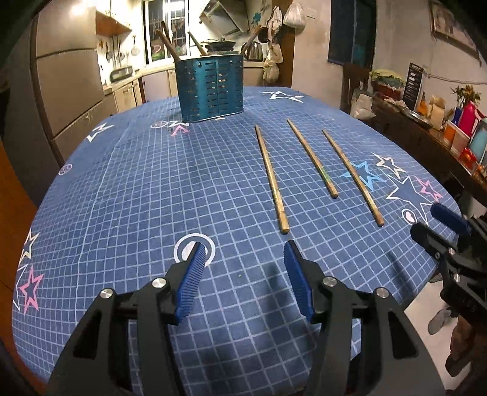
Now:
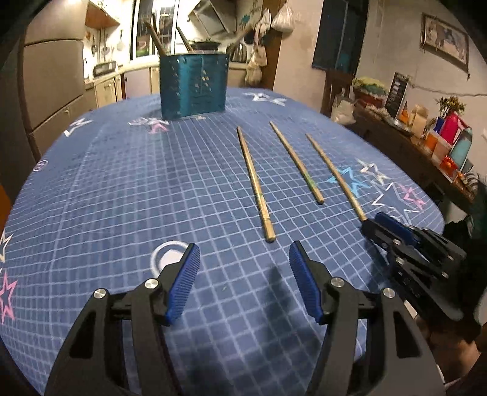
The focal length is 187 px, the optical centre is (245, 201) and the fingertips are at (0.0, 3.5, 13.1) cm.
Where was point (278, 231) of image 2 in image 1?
[292, 223]
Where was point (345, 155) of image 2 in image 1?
[362, 150]
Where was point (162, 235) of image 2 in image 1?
[184, 229]
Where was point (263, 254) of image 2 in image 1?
[277, 244]
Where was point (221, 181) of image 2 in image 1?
[239, 178]
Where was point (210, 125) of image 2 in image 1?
[229, 125]
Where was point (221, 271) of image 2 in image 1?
[238, 260]
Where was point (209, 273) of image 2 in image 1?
[226, 261]
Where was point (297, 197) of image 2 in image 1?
[312, 192]
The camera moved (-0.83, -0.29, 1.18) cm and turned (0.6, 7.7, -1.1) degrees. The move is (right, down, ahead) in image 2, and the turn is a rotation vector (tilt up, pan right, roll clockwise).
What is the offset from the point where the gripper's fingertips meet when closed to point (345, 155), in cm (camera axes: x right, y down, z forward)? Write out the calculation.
Match in image 1: (362, 150)
Lens distortion: too large to triangulate
Estimated depth: about 29.3 cm
Right of the camera: about 18.0 cm
Down from the camera: about -8.2 cm
Offset = (right, down, depth) - fingertips = (18.0, -8.2, 29.3) - (0.0, 3.5, 13.1) = (18.0, -11.7, 16.2) cm
Would the fingertips close on that exact spot? no
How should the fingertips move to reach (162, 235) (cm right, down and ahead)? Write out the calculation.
Match in image 1: (184, 229)
Lens distortion: small
With the camera's turn undone = (184, 229) rotated by (-0.6, -7.7, 1.1) degrees = (154, 231)
Parallax in x = 154 - 162 = -8 px, too small to triangulate
Estimated depth: about 14.4 cm
Right of the camera: about -7.0 cm
Down from the camera: about 2.9 cm
Offset = (right, down, depth) - fingertips = (-7.0, 2.9, 14.4) - (0.0, 3.5, 13.1) = (-7.0, -0.6, 1.3) cm
Would the fingertips close on that exact spot? no
